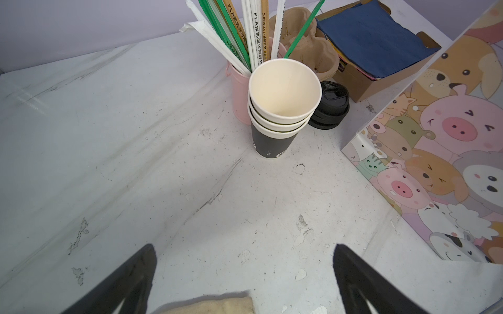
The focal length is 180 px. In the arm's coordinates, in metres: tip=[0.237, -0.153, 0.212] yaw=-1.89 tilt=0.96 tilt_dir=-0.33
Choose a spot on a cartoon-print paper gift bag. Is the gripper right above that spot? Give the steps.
Cartoon-print paper gift bag: at (427, 152)
Where the gripper would land: (245, 254)
Offset right in the image ~ 0.214 m
Offset up in the image ~ 0.100 m
Image right, in the arm's axes = (cos(yaw), sin(yaw)) = (cos(-1.89), sin(-1.89)) = (-0.314, -0.949)
Image up, in the arm's axes = (-sin(yaw), cos(yaw)) = (0.949, -0.314)
Move = offset right * image right + offset up * image up = 0.214 * (-0.314, -0.949) + 0.100 * (0.949, -0.314) = (0.028, -0.234) m
Target = tip + move = (0.237, -0.153) + (0.028, -0.234) = (0.265, -0.387) m
Distance to move = sqrt(0.028**2 + (-0.234)**2) = 0.236 m
Lined up (within 0.02 m)? 0.236 >= 0.02, so no
